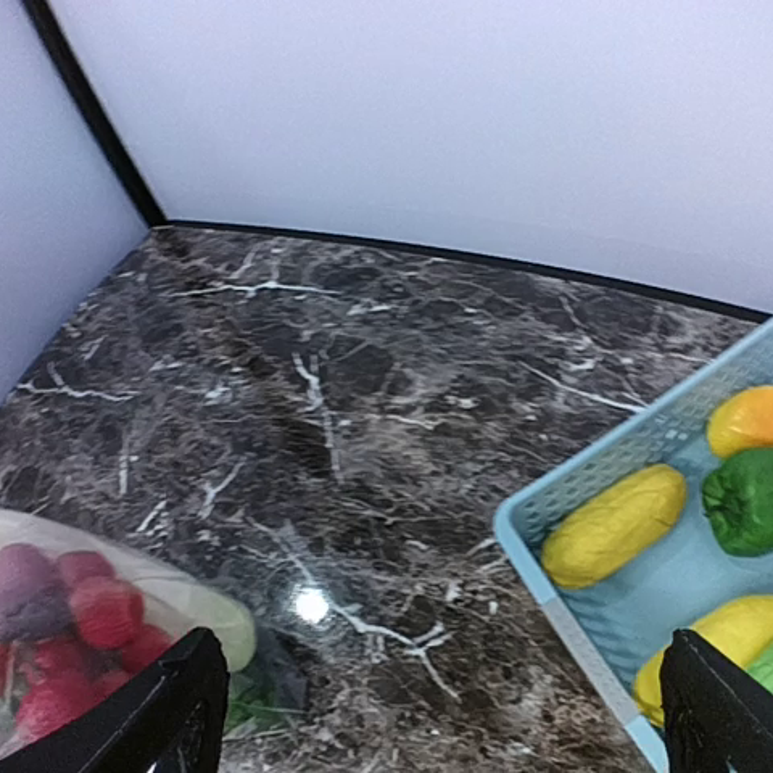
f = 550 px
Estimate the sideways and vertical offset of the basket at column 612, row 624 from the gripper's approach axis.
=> right: 11.2 cm and down: 19.6 cm
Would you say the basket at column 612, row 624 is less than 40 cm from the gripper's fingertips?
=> yes
